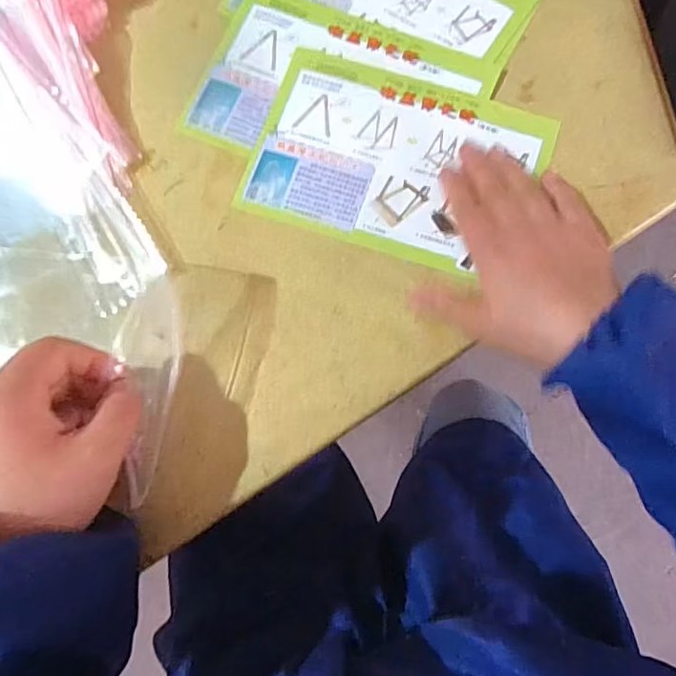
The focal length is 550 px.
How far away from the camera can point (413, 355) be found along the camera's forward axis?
0.363m

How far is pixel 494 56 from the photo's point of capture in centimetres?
41.6

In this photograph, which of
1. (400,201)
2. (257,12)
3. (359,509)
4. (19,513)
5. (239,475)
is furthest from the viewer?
(359,509)

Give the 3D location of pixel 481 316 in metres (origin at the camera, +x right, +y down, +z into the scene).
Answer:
(0.093, -0.013, 0.343)

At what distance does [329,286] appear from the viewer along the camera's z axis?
388mm

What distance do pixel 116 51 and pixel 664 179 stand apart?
0.420 metres

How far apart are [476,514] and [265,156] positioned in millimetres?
376

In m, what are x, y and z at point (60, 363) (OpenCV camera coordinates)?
(-0.149, 0.015, 0.322)

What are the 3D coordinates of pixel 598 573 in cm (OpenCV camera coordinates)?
(23.9, 21.6, 46.8)

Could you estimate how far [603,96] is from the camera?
39.6 centimetres

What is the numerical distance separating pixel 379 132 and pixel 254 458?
0.821ft

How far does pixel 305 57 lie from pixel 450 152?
13.5 cm

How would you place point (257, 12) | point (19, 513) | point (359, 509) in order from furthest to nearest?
1. point (359, 509)
2. point (257, 12)
3. point (19, 513)

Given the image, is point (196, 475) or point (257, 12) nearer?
point (196, 475)

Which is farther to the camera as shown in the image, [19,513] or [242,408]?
[242,408]

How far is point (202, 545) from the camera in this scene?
1.737ft

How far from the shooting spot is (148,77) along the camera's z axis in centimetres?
44.7

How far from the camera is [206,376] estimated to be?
38.1cm

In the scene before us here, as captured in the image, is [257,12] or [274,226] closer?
[274,226]

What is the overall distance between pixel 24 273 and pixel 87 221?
5.5cm

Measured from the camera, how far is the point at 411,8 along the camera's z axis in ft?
1.414

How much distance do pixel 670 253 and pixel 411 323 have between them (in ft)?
3.107

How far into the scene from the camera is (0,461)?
289mm
